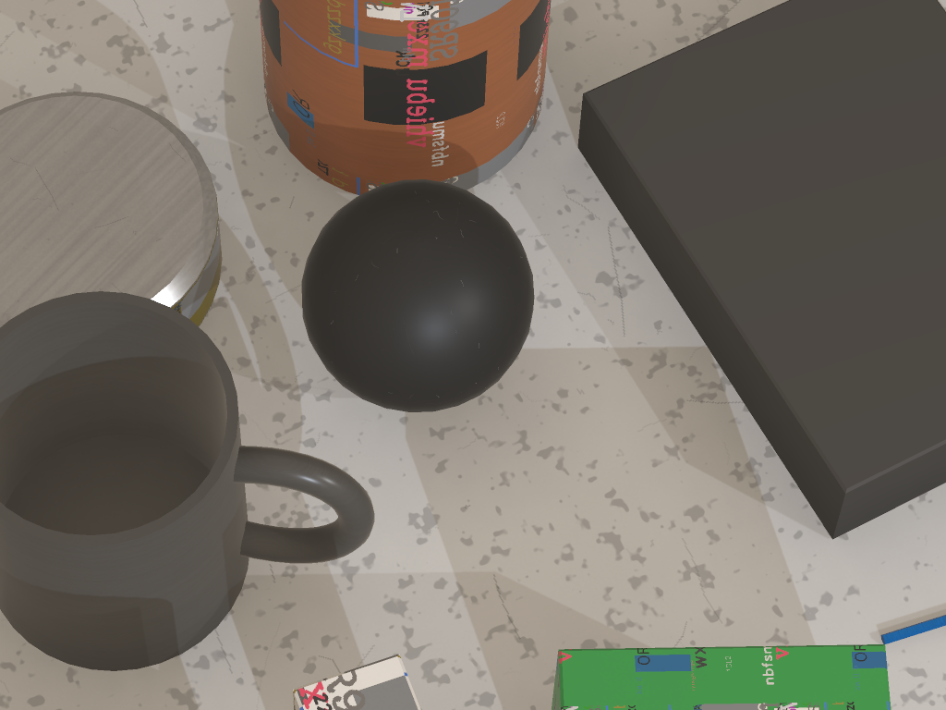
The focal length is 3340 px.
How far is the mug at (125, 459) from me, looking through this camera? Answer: 96.2 centimetres
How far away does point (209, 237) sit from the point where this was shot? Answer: 96.5 centimetres
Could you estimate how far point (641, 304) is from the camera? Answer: 99.4 centimetres
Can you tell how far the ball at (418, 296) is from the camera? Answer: 92.2 centimetres
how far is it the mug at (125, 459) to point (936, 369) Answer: 23.4 centimetres
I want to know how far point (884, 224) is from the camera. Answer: 97.2 centimetres
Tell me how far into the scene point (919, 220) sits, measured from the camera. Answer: 97.3 centimetres
